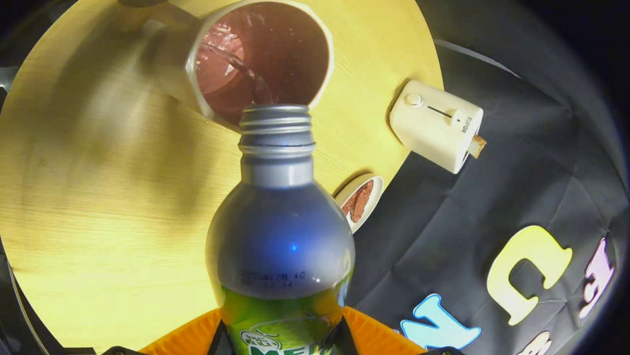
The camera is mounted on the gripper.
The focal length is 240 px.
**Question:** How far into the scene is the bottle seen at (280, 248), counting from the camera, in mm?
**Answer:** around 74 millimetres

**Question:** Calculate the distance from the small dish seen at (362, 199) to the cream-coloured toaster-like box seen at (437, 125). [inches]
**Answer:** around 10.5 inches

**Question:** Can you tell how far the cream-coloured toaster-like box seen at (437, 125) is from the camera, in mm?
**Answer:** around 377 millimetres

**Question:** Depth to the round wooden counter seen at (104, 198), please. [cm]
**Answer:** around 16.9 centimetres

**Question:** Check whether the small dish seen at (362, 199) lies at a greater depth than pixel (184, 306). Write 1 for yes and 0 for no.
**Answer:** 1

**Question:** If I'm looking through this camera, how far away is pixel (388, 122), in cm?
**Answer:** around 47.6 centimetres

